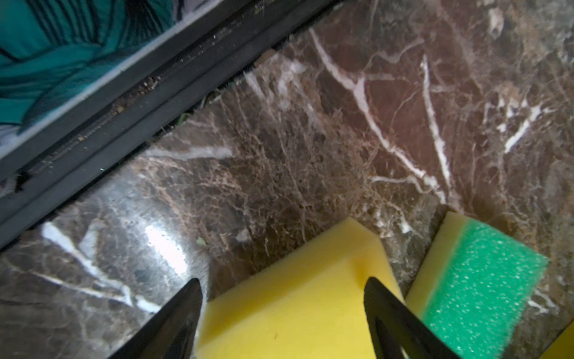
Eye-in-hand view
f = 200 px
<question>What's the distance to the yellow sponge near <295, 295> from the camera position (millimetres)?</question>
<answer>93 mm from the camera.</answer>
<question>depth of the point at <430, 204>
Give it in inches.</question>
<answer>Approximately 5.3 in.</answer>
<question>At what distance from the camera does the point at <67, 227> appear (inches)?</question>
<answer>It's 3.9 in away.</answer>
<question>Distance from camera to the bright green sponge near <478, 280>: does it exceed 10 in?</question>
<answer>no</answer>
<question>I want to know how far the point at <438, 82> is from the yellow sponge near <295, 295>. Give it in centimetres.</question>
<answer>Looks like 14.5 cm.</answer>
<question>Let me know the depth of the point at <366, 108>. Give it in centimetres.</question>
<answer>Looks like 12.0 cm.</answer>
